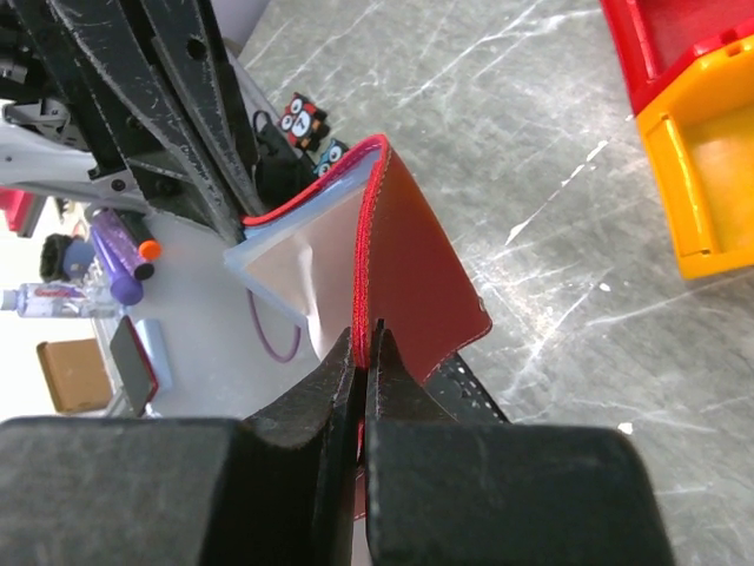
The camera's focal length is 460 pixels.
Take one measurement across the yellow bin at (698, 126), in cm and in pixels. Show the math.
True size ≈ 12.9 cm
Edges: (695, 61), (695, 277)
Size in the image = 277 - 61 = 216 px
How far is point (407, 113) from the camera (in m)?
0.487
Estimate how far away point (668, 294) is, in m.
0.335
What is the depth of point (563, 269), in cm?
38.0
